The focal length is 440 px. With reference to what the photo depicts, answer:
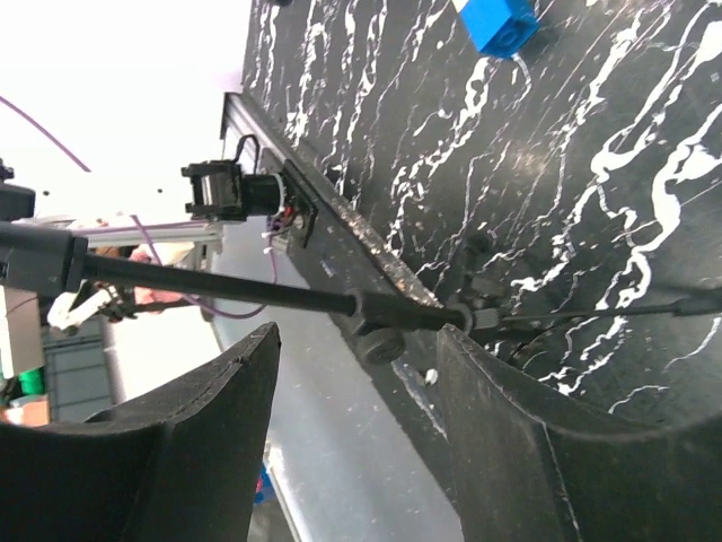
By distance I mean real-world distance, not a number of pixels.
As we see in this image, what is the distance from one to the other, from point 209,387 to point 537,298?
0.288m

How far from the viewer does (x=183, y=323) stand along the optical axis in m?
2.863

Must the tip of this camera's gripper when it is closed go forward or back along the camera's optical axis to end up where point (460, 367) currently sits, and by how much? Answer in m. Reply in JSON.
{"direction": "back", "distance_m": 0.039}

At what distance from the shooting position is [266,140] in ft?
2.351

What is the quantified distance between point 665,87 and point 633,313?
0.131m

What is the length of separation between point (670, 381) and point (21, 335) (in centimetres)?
116.7

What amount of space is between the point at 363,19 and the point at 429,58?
0.124 m

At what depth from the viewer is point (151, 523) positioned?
0.208 ft

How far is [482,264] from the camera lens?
0.369m

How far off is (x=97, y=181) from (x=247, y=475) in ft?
1.742

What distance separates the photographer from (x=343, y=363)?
0.580 m

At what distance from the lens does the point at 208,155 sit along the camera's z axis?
2.983ft

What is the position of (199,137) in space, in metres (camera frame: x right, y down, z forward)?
(-0.322, -0.274, 0.874)

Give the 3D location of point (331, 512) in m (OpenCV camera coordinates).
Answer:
(-0.046, 0.354, 0.659)

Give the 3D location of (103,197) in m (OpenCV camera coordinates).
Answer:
(-0.311, -0.094, 0.527)

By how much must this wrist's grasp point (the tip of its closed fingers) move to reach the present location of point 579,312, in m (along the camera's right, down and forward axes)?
(0.149, 0.005, 0.149)

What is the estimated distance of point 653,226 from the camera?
257 mm

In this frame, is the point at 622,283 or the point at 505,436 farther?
the point at 622,283

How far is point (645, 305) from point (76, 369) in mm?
2939

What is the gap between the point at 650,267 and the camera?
0.261m

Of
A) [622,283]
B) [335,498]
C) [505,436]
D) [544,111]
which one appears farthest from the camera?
[335,498]

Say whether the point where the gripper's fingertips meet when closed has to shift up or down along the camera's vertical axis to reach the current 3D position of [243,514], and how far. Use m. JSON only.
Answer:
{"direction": "down", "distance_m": 0.036}

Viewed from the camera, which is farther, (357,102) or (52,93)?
(52,93)

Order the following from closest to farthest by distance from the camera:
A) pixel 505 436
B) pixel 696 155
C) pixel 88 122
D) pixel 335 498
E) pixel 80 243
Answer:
pixel 505 436
pixel 80 243
pixel 696 155
pixel 335 498
pixel 88 122

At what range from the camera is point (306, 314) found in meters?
0.662

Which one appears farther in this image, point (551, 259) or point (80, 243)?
point (551, 259)

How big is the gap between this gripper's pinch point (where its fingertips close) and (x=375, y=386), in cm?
39.0
